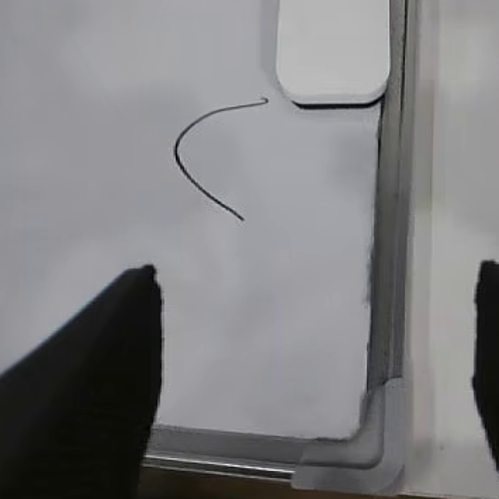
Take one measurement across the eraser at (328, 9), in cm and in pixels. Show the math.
Real span ≈ 6.2 cm
Endpoints: (279, 9), (388, 9)
Span in pixels = 388 − 279 = 109 px
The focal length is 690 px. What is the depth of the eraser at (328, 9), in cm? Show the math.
Distance from the camera = focal length × real span / span in pixels = 690 × 6.2 / 109 = 39.2 cm
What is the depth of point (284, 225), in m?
0.36
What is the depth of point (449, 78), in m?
0.40
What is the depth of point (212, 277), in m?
0.35
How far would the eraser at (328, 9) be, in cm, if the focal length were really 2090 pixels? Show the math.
Distance from the camera = focal length × real span / span in pixels = 2090 × 6.2 / 109 = 118.9 cm
